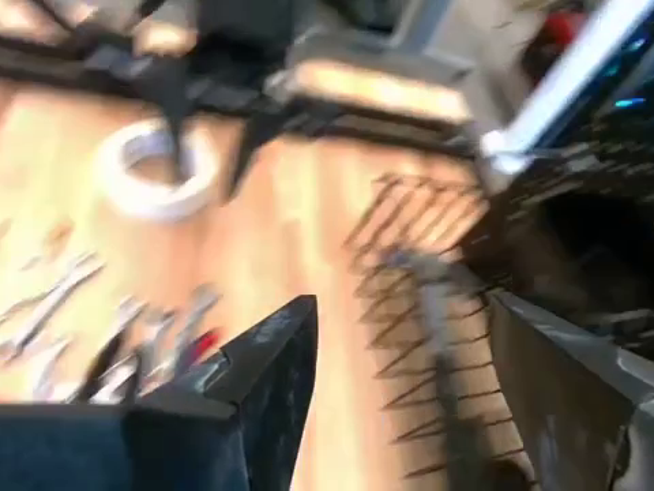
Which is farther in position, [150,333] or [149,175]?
[149,175]

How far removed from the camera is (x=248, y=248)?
0.502m

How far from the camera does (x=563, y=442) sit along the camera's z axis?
2.86 inches

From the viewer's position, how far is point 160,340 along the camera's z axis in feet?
1.363

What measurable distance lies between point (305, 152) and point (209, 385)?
57.5 cm

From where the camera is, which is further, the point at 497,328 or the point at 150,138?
the point at 150,138

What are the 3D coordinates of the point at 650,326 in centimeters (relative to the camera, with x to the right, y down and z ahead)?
(19.4, 4.9, 25.0)

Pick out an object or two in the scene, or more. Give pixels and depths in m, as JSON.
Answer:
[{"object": "scattered tools", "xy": [106, 355], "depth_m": 0.396}, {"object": "tape roll", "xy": [158, 171], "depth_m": 0.525}]

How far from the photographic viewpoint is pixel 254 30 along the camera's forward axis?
11.35 inches

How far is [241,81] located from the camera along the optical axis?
32.7 cm

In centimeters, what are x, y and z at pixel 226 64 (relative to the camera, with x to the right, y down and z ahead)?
(-7.2, -13.0, 32.1)

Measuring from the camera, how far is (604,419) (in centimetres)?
6.1

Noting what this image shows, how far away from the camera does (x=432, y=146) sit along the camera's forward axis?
0.699 metres

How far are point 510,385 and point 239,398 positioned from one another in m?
0.061

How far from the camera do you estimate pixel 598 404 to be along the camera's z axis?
62 mm

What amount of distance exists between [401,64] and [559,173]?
77.64 inches

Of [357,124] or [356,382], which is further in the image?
[357,124]

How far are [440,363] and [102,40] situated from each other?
14.55 inches
